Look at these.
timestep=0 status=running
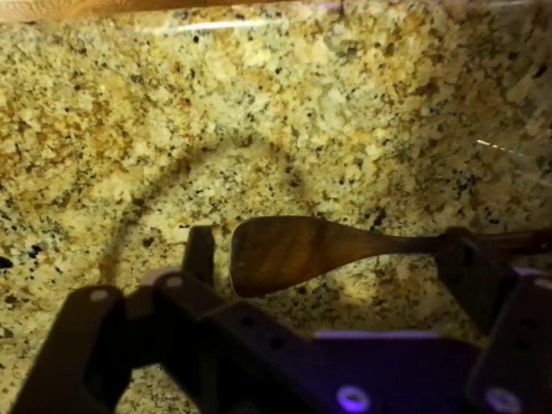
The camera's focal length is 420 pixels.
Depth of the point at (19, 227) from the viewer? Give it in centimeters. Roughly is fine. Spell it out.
thirty-four centimetres
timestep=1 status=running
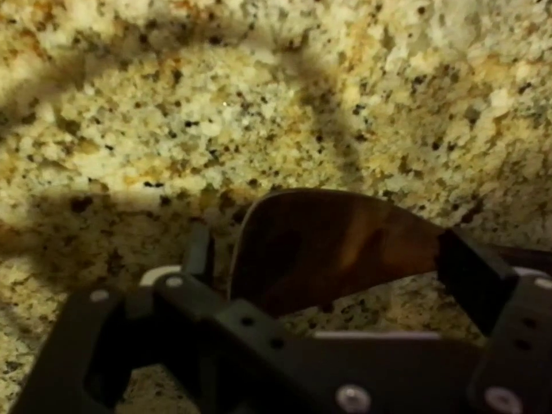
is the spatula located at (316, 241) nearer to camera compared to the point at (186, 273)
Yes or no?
no
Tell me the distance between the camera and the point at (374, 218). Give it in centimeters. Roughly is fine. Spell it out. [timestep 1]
twenty-two centimetres
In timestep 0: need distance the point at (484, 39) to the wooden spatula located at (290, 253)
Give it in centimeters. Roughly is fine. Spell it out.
twenty-three centimetres
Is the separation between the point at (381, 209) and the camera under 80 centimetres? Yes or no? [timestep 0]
yes
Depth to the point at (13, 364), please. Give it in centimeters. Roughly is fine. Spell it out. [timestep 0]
thirty-seven centimetres
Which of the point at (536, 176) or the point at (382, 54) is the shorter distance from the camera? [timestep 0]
the point at (382, 54)
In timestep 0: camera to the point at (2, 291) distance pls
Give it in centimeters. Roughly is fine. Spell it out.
thirty-five centimetres
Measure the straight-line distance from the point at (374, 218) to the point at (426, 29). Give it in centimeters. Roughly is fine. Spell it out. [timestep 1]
nine centimetres
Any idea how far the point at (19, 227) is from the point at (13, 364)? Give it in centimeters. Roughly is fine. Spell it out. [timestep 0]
fourteen centimetres
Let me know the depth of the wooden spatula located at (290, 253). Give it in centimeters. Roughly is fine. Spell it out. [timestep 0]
thirty-six centimetres
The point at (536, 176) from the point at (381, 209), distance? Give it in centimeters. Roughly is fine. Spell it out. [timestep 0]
fifteen centimetres
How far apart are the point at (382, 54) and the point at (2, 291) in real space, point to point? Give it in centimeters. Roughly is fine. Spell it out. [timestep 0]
thirty-seven centimetres
